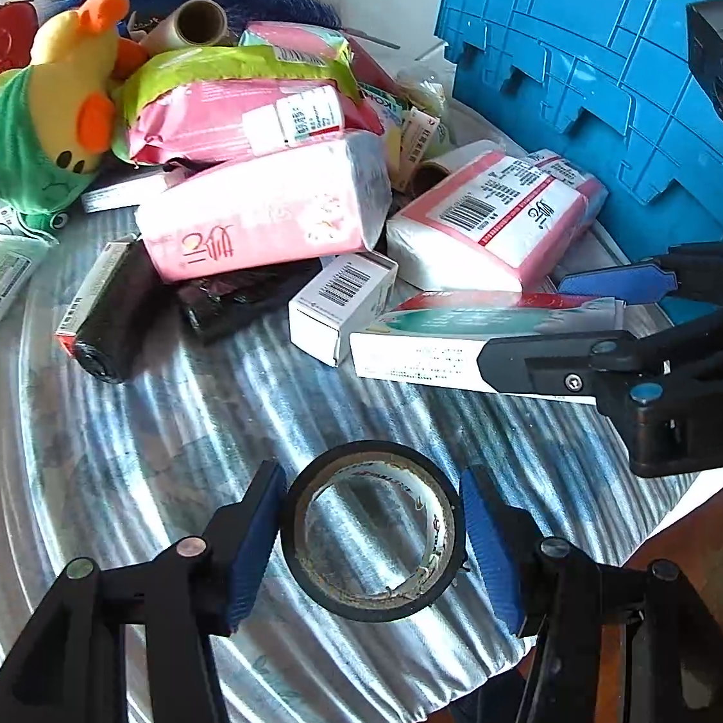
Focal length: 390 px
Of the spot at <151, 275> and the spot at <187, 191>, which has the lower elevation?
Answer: The spot at <151, 275>.
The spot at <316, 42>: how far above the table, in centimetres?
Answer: 12 cm.
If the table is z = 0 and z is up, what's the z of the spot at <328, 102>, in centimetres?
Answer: 10 cm.
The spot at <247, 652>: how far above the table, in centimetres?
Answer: 0 cm.
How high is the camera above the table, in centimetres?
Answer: 17 cm.
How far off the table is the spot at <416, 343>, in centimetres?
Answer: 6 cm.
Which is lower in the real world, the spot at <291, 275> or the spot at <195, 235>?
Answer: The spot at <291, 275>.
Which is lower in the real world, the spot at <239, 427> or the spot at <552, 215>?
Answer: The spot at <239, 427>.
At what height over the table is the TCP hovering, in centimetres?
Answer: 4 cm.
